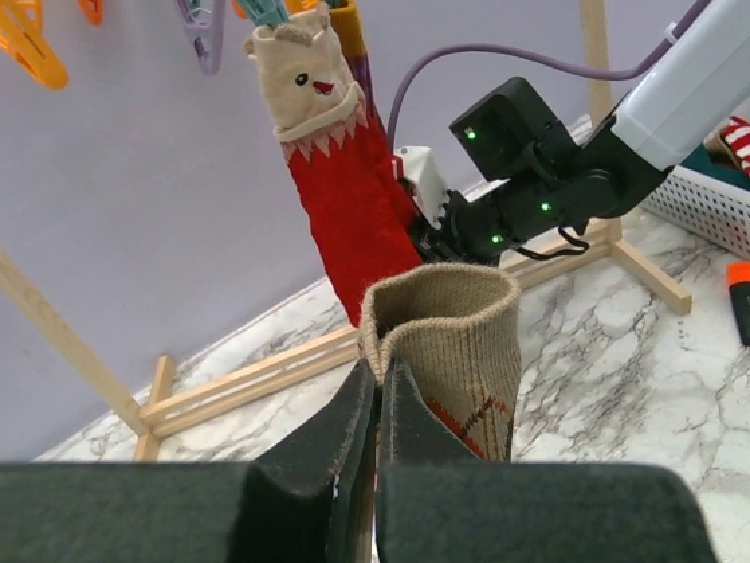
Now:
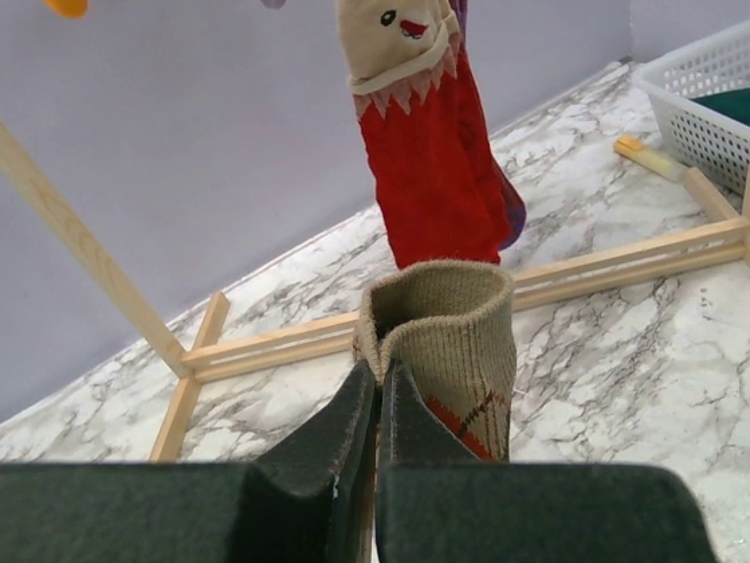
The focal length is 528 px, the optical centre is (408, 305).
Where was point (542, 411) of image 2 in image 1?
[534, 444]
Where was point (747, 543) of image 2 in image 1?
[737, 561]
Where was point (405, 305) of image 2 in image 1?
moved
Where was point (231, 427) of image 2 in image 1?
hidden
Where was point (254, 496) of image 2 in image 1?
on the gripper
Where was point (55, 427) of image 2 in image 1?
hidden
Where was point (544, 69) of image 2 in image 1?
hidden
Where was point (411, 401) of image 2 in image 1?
on the gripper
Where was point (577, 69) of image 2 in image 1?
hidden
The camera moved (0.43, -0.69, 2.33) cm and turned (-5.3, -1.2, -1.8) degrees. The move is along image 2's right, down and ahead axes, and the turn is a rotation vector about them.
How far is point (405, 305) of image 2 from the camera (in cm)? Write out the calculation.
Match in image 1: it moved, so can't triangulate
Depth by eye ≈ 16.3 cm
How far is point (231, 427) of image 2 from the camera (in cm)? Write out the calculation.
Match in image 1: hidden, so can't triangulate
Depth by eye ≈ 53.7 cm
